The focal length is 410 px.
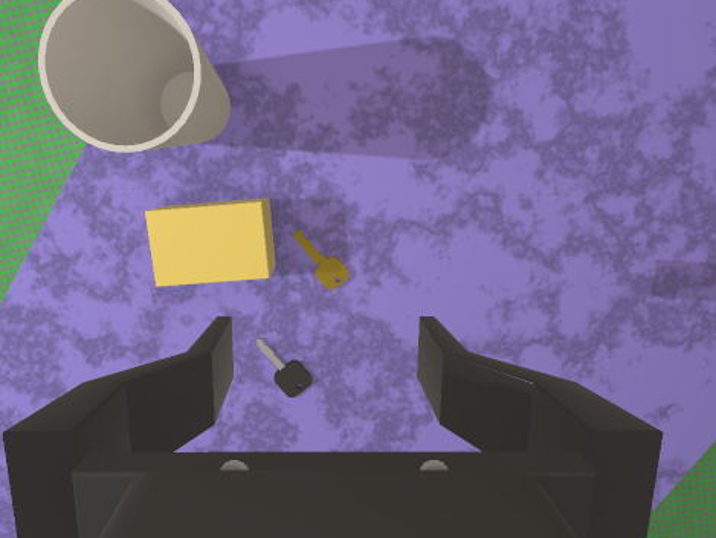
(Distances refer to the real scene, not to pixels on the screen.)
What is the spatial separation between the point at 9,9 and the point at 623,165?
1.41 metres

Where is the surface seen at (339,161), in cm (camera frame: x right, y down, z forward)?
(-1.4, -7.6, 27.9)

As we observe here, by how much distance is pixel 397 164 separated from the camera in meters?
0.28

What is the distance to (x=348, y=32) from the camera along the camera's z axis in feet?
0.85

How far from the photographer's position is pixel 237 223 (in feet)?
0.81

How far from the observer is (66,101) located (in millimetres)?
167

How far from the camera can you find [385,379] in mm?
322

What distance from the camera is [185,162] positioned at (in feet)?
0.88

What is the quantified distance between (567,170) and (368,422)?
236mm

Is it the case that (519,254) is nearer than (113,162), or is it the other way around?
(113,162)

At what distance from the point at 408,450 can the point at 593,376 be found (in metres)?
0.15

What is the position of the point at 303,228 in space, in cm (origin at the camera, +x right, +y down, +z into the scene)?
(-4.1, -2.9, 28.8)

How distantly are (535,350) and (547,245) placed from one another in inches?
3.17

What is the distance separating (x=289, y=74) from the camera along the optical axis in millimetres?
262

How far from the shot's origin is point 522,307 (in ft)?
1.04
